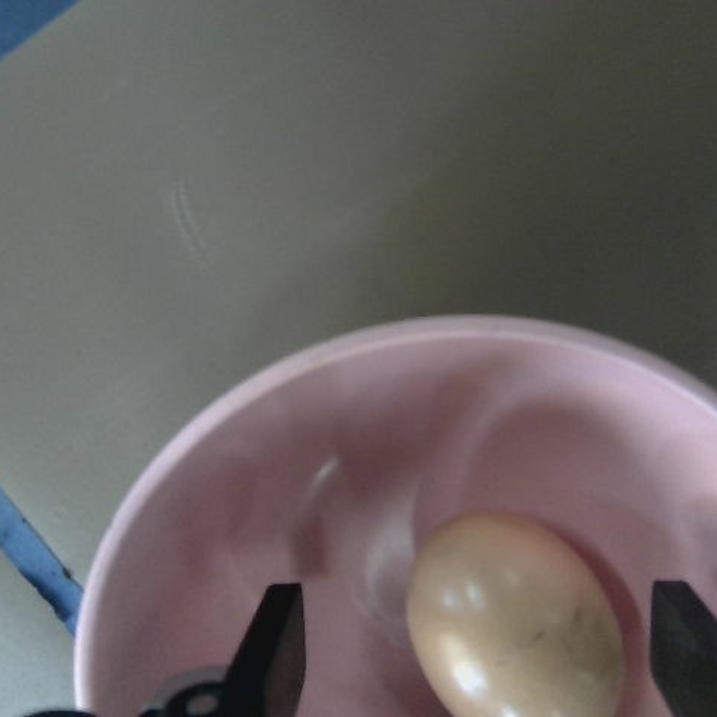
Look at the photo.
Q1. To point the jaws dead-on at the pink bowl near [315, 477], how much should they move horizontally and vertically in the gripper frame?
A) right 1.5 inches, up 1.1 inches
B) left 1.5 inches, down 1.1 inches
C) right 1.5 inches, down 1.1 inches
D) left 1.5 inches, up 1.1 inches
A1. D) left 1.5 inches, up 1.1 inches

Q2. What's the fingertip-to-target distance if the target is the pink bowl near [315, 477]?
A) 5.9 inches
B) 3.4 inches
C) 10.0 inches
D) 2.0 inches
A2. D) 2.0 inches

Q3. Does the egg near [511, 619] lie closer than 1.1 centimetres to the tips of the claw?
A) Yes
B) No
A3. B) No

